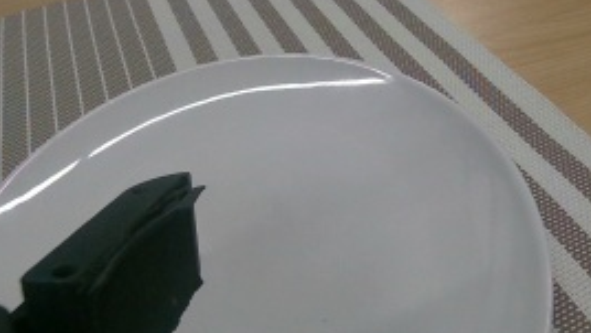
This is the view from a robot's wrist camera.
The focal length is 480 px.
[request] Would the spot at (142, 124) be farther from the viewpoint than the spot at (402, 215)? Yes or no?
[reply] yes
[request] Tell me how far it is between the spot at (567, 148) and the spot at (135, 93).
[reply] 0.190 m
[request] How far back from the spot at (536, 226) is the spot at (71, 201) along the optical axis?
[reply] 0.048 m
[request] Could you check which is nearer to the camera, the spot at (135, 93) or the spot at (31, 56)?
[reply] the spot at (135, 93)
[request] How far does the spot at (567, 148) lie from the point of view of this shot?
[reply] 0.191 m
